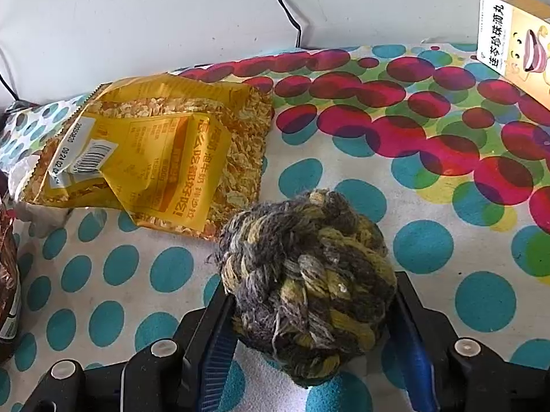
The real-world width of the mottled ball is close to 4.4 centimeters.
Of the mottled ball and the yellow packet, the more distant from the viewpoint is the yellow packet.
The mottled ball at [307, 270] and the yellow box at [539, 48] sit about 17.6 centimeters from each other.
